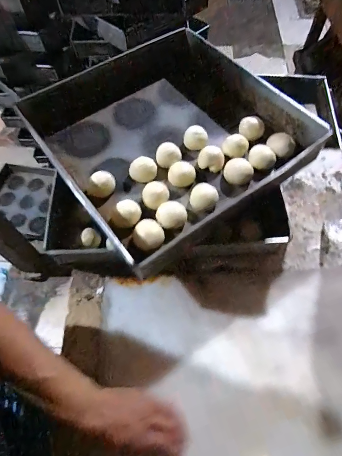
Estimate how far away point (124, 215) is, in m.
0.487
